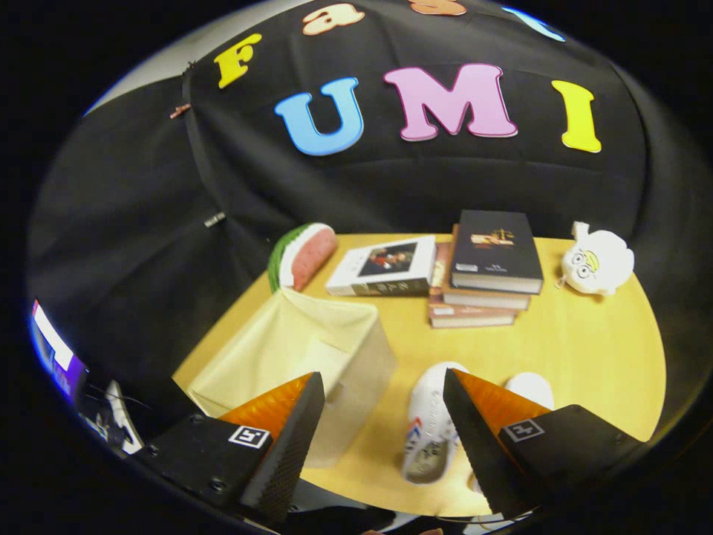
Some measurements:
How much more depth does the watermelon-slice cushion seen at <302, 257> have than the white book seen at <385, 267>?

10.9 centimeters more distance.

depth of the point at <193, 241>

I'd say 97.8 centimeters.

From the camera's point of view, is the pale cream storage box seen at <302, 350> more than 20 centimeters away? Return a boolean.

True

Is it the point at <485, 109> or the wooden table seen at <584, 342> that's farther from the camera?

That would be the point at <485, 109>.

Check whether the point at <492, 441> lies at a greater depth than the point at <547, 388>. Return a boolean.

False

What's the distance from my viewpoint to the point at <200, 244>?

The camera is 100.9 centimeters from the point at <200, 244>.

What is the Euclidean distance between the watermelon-slice cushion seen at <302, 257> and the point at <485, 109>?

Roughly 75.8 centimeters in a straight line.

